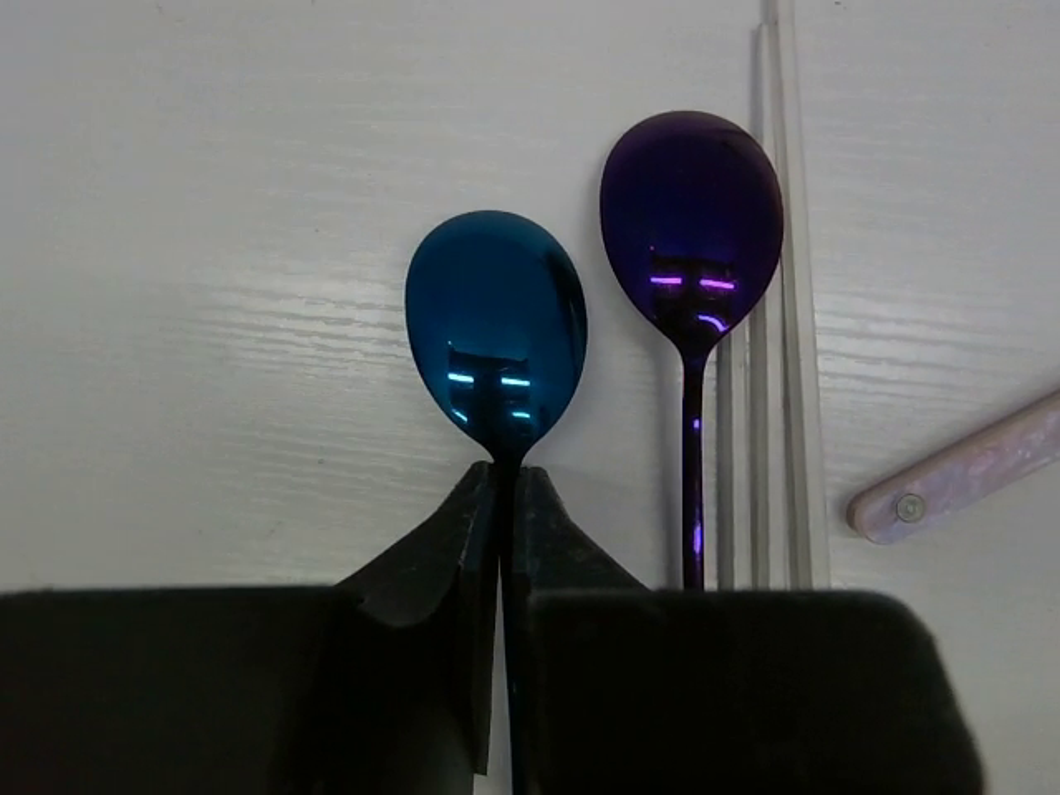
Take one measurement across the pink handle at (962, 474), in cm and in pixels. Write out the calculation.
Physical size: about 1.3 cm
Edge pixels: (949, 448), (976, 501)
Size in the image = sqrt((976 - 949)^2 + (501 - 448)^2) = 59 px
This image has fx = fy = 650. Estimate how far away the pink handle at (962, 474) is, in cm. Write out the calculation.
Distance from the camera = focal length * physical size / size in the image = 650 * 1.3 / 59 = 14.3 cm
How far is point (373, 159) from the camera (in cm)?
14.5
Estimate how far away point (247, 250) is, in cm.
14.7
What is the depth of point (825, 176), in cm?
14.4
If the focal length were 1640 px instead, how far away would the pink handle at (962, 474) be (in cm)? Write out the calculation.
Distance from the camera = focal length * physical size / size in the image = 1640 * 1.3 / 59 = 36.1 cm
